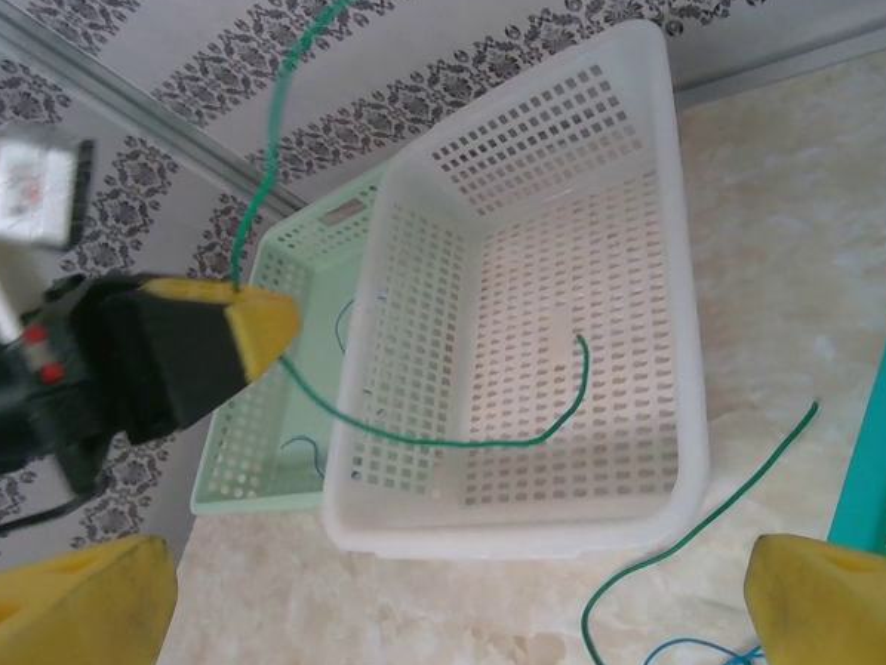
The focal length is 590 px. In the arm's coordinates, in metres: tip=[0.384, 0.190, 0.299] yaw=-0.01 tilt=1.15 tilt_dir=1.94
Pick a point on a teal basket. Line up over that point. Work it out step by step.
Teal basket: pixel (883, 508)
Where the gripper would land: (836, 656)
Gap right in the picture: about 0.048 m
Gap up in the picture: about 0.040 m
Picture right, in the arm's axes = (cos(yaw), sin(yaw)) = (cos(-0.01), sin(-0.01)) = (1.000, -0.010)
Picture up, in the arm's axes = (-sin(yaw), cos(yaw)) = (0.010, 1.000)
Move = gap right * picture right + gap up * picture up = 0.048 * (1.000, -0.010) + 0.040 * (0.010, 1.000) = (0.048, 0.040) m
New position = tip + move = (0.384, 0.190) + (0.048, 0.040) = (0.432, 0.230) m
Length of the move = sqrt(0.048^2 + 0.040^2) = 0.062 m
Lined up already (within 0.02 m)? 0.062 >= 0.02, so no
